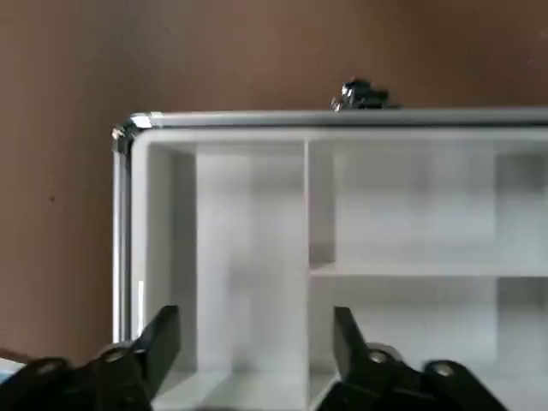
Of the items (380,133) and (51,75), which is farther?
(51,75)

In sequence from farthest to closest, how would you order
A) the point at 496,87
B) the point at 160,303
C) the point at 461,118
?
the point at 496,87
the point at 160,303
the point at 461,118

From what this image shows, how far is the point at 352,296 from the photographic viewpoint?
0.211m

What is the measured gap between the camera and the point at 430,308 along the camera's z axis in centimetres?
21.1

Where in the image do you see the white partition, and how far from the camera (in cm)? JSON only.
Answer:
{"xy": [258, 223], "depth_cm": 20.8}

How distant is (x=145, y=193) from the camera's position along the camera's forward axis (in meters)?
0.162

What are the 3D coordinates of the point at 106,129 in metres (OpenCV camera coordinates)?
(-0.144, -0.069, 0.281)

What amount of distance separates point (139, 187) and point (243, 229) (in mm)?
70

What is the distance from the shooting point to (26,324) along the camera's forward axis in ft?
0.920

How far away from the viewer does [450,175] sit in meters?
0.204

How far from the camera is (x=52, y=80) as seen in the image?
0.284 metres

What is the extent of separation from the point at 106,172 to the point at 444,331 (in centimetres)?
28.3

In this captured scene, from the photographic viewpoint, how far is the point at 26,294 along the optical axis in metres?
0.281

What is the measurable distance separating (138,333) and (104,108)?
205 millimetres

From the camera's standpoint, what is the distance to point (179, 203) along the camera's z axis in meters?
0.203

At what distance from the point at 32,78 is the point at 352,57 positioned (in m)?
0.275

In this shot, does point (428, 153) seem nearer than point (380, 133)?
No

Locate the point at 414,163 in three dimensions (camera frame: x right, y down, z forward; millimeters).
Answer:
(86, -29, 204)
